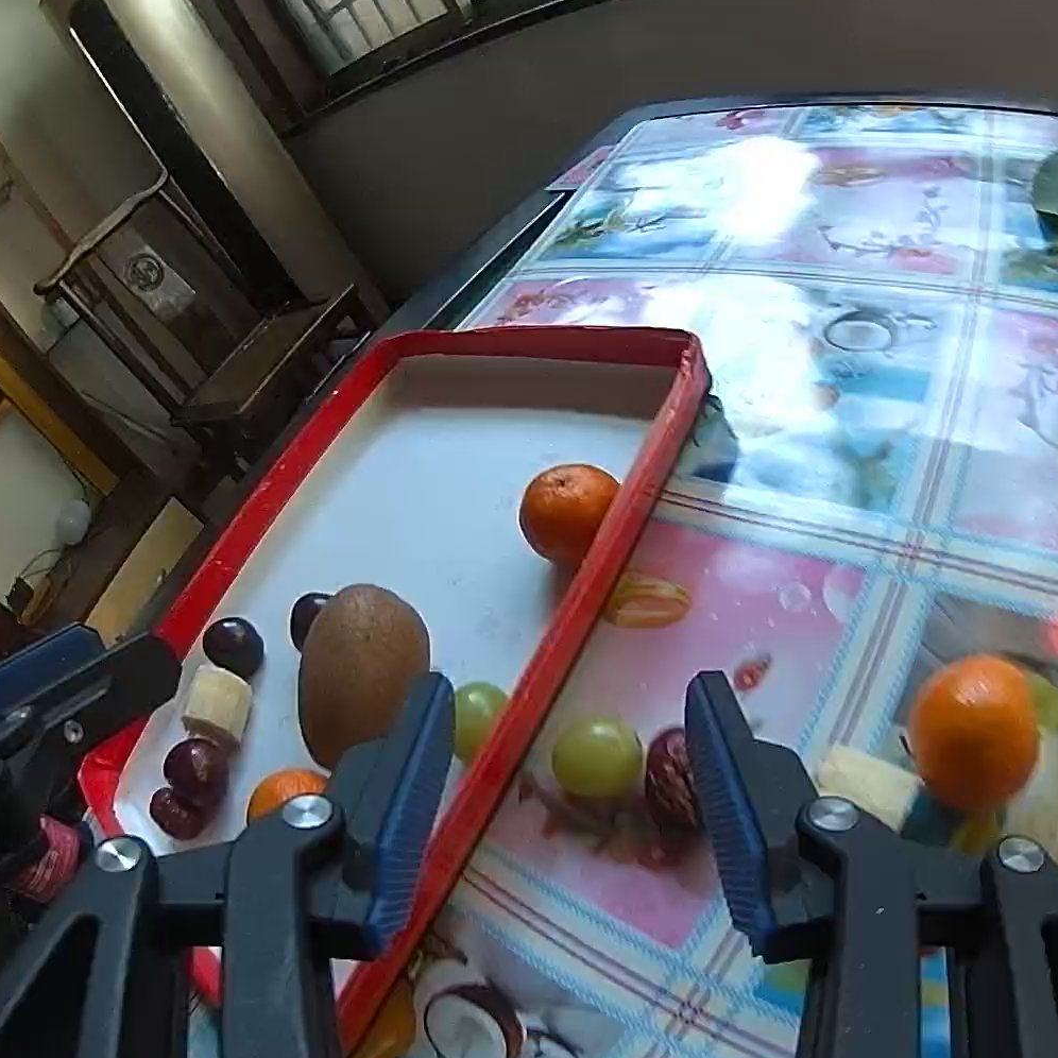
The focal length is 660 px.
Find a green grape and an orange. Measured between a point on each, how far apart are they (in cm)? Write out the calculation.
Green grape: pixel (594, 758), depth ≈ 16.4 cm
Orange: pixel (972, 730), depth ≈ 11.5 cm
Offset across the image ≈ 8.1 cm
Depth offset = 16.4 - 11.5 = 4.9 cm
Total distance = √(offset across the image² + depth offset²) = √(8.1² + 4.9²) = 9.5 cm
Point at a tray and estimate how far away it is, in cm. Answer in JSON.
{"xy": [399, 485], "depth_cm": 29.9}
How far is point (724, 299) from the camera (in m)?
0.297
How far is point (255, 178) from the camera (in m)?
1.419
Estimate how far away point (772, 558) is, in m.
0.201
